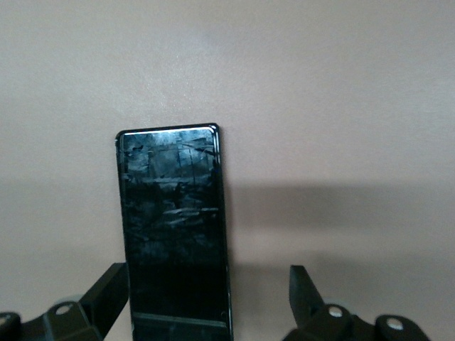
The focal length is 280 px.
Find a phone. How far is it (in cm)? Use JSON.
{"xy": [169, 165], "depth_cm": 18.6}
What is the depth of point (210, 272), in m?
0.189
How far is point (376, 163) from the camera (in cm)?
18.3
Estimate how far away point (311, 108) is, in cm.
18.4
